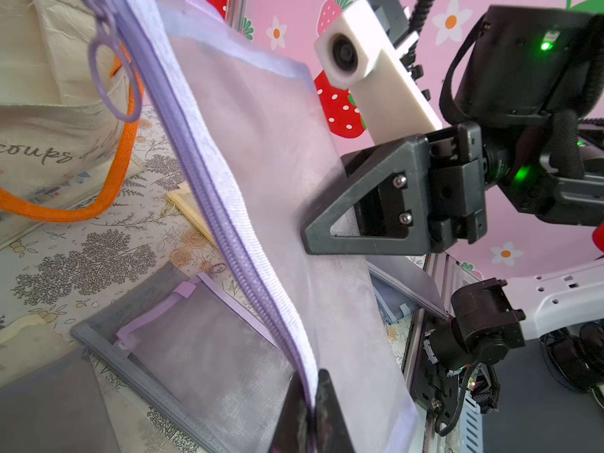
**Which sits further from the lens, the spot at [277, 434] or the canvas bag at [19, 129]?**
the canvas bag at [19, 129]

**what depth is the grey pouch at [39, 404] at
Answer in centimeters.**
approx. 22.8 cm

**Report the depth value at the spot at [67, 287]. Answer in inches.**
approx. 11.7 in

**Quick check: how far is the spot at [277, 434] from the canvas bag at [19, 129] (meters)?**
approx. 0.287 m

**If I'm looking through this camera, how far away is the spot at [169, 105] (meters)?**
approx. 0.071 m

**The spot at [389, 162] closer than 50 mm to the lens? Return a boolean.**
false

